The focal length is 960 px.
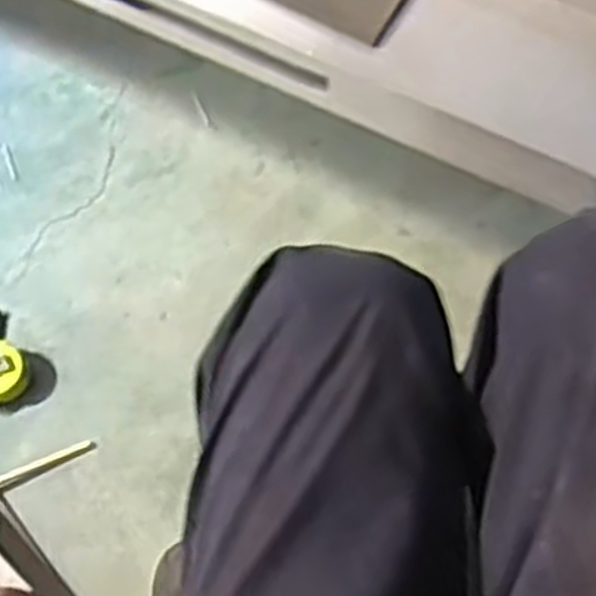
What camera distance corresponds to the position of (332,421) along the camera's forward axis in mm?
509

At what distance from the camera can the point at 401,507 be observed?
19.32 inches

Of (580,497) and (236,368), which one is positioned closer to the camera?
(580,497)

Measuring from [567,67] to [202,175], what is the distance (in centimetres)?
60.3

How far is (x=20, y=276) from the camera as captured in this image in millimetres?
1070

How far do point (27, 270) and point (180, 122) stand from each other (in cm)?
24.5

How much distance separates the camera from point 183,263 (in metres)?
1.075

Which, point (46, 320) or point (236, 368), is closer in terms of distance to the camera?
point (236, 368)

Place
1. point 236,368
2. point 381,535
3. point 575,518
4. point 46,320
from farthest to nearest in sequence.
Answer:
point 46,320 → point 236,368 → point 381,535 → point 575,518

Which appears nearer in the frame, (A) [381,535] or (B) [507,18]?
(A) [381,535]

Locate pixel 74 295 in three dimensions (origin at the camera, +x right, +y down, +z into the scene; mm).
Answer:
(-247, -2, 1066)

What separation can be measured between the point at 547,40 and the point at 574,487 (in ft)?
0.888

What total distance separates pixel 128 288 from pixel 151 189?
12.2 cm

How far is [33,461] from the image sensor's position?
0.986 m

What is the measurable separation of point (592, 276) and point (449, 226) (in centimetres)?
60.9

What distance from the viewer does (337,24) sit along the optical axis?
58.5cm

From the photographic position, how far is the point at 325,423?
20.03 inches

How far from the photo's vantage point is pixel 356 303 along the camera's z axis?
52.5cm

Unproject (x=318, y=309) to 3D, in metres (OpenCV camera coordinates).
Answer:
(0.011, 0.007, 0.532)

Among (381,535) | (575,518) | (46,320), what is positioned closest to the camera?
(575,518)

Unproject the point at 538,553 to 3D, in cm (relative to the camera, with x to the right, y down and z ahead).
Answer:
(11.4, 12.1, 44.7)

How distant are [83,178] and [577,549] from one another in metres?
0.820

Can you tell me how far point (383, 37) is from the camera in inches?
22.84
